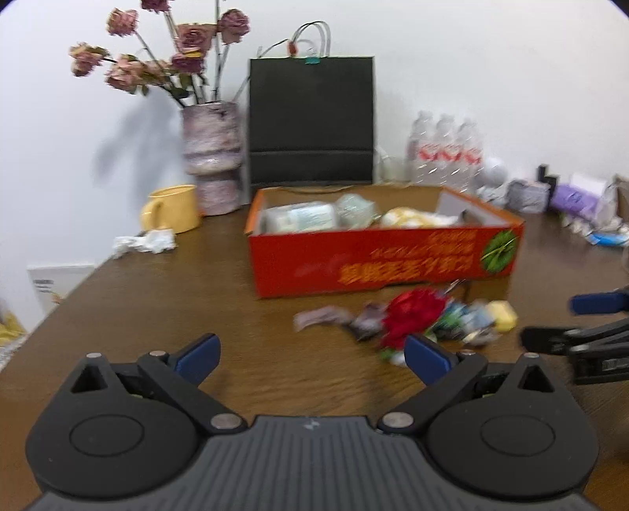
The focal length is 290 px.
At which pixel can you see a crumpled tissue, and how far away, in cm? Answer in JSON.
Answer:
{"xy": [146, 241], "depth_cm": 43.3}

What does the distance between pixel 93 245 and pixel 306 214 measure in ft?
2.530

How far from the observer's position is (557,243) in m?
0.440

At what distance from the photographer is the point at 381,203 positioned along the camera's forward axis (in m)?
0.500

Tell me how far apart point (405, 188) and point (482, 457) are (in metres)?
0.500

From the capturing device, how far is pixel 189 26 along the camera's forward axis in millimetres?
347

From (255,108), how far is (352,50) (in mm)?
289

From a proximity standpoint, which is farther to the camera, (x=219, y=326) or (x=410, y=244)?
(x=410, y=244)

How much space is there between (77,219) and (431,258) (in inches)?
37.77

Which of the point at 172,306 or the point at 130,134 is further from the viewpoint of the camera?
the point at 130,134

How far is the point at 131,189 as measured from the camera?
67.4 cm

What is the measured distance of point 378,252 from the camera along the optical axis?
0.943 ft

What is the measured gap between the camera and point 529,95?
0.580 meters

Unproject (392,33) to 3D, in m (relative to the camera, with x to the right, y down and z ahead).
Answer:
(0.192, -0.557, 0.532)

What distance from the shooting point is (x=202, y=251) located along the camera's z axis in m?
0.424

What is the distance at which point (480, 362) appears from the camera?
8.4 centimetres

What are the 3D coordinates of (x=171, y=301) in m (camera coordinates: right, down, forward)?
(-0.159, 0.042, 0.300)

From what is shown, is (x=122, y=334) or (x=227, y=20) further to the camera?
(x=227, y=20)
